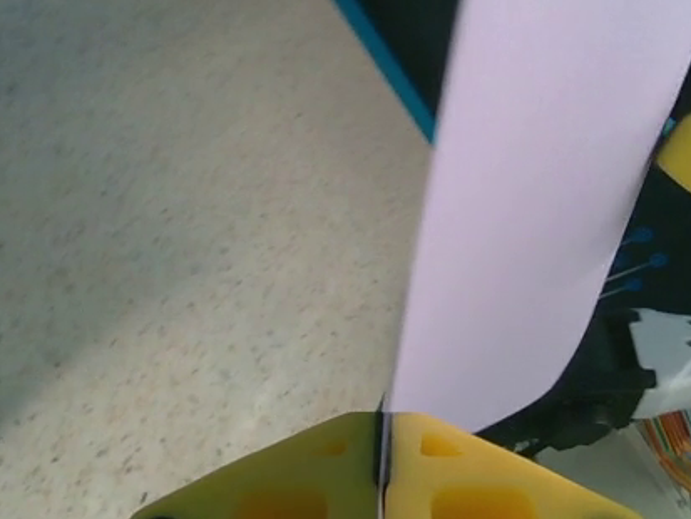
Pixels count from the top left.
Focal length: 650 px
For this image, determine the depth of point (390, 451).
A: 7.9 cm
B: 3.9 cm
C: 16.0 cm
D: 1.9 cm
A: 7.9 cm
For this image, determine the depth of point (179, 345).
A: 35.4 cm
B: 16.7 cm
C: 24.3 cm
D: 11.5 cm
A: 35.4 cm
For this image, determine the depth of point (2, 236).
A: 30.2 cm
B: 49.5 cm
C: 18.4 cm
A: 30.2 cm
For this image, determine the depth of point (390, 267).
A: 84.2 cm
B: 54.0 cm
B: 54.0 cm
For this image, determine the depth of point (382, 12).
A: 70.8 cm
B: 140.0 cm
A: 70.8 cm
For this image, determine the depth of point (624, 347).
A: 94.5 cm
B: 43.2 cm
B: 43.2 cm
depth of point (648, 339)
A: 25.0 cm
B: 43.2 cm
B: 43.2 cm
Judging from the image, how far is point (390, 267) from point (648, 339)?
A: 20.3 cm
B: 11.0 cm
A: 20.3 cm
